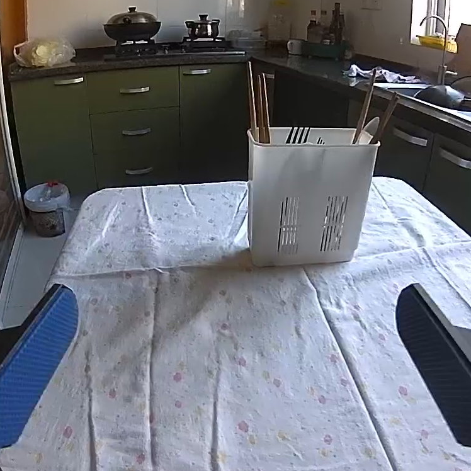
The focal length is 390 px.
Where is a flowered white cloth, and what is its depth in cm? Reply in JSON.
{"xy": [239, 398], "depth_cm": 29.1}
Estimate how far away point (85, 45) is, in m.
2.188
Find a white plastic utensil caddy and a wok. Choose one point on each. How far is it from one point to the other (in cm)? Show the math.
White plastic utensil caddy: pixel (310, 198), depth ≈ 42.9 cm
Wok: pixel (131, 27), depth ≈ 191.6 cm
Difference across the image ≈ 106.3 cm
Depth difference = 191.6 - 42.9 = 148.7 cm
Total distance = √(difference across the image² + depth difference²) = √(106.3² + 148.7²) = 182.8 cm
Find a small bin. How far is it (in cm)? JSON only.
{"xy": [48, 208], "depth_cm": 173.5}
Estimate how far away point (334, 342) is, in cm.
35.1
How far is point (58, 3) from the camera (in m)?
2.029
